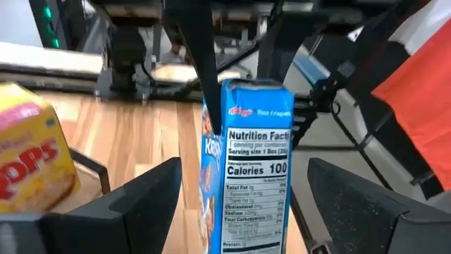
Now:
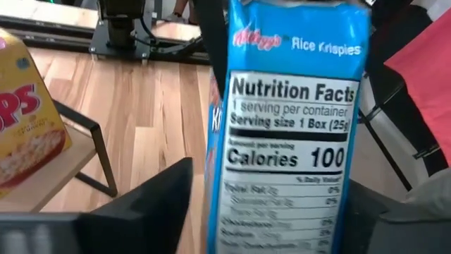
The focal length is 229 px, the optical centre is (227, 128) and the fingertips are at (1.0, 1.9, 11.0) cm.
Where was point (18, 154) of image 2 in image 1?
[35, 198]
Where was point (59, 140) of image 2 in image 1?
[70, 184]
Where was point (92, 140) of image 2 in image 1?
[100, 182]
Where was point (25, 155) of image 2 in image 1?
[41, 199]
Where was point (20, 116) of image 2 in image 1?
[41, 164]
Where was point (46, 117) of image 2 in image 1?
[61, 164]
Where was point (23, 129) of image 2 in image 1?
[42, 176]
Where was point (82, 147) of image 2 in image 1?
[89, 189]
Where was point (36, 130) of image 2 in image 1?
[53, 176]
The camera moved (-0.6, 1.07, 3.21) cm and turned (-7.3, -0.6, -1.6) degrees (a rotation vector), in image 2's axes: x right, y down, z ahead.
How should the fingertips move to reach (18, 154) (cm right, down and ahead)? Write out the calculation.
Match in image 1: (35, 198)
Lens distortion: small
Corrected for the turn = (35, 198) rotated by (7.3, 0.6, 1.6) degrees = (43, 162)
Parallax in x = 43 − 18 = 25 px
Pixels from centre = 43 − 227 = -184 px
Depth = (focal length × move right − pixels from centre × move ahead) ÷ parallax = (229 × (-0.6) − (-184) × 3.21) ÷ 25 = (-137.4 − (-590.64)) ÷ 25 = 453.24 ÷ 25 = 18.1 cm
Right of the camera ≈ -16.7 cm
Down from the camera ≈ 2.0 cm
Offset = (right, down, depth) − fingertips = (-16.7, 2.0, 18.1) − (1.0, 1.9, 11.0) = (-17.7, 0.1, 7.1) cm
If I closed now, would that point be between the fingertips? no
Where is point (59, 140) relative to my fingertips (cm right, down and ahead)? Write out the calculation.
Match in image 1: (70, 184)
Lens distortion: small
Corrected for the turn = (70, 184) rotated by (7.3, 0.6, 1.6) degrees = (76, 149)
Parallax in x = 76 − 59 = 17 px
Pixels from centre = 76 − 227 = -151 px
Depth = (focal length × move right − pixels from centre × move ahead) ÷ parallax = (229 × (-0.6) − (-151) × 3.21) ÷ 17 = (-137.4 − (-484.71)) ÷ 17 = 347.31 ÷ 17 = 20.4 cm
Right of the camera ≈ -15.1 cm
Down from the camera ≈ 1.1 cm
Offset = (right, down, depth) − fingertips = (-15.1, 1.1, 20.4) − (1.0, 1.9, 11.0) = (-16.1, -0.8, 9.4) cm
If I closed now, would that point be between the fingertips? no
